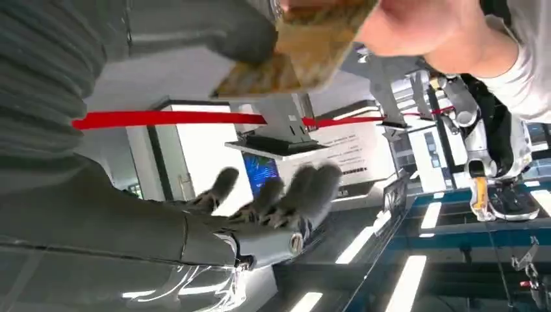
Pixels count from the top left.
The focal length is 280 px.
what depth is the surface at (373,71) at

299 centimeters.

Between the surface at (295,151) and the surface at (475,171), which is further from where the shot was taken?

The surface at (475,171).

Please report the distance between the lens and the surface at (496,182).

159 centimeters.

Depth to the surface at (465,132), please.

145 centimeters.

